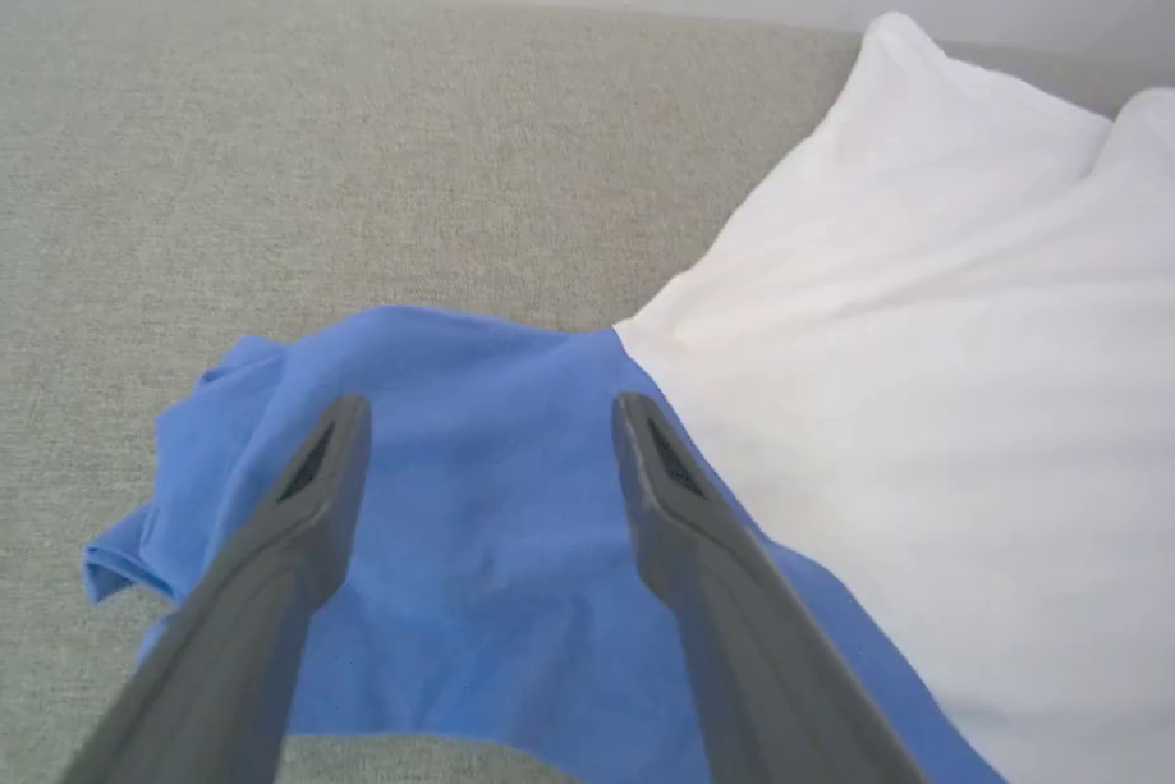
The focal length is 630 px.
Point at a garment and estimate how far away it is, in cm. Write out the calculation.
Position in the image: (494, 635)
Endpoints: (390, 731), (437, 311)
Apparent size = sqrt((437 - 390)^2 + (731 - 311)^2) = 423 px
Actual size: about 10.8 cm
Distance from the camera = focal length * actual size / apparent size = 630 * 10.8 / 423 = 16.1 cm
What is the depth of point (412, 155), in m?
0.262
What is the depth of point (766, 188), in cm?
26.5
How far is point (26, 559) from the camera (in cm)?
17.4
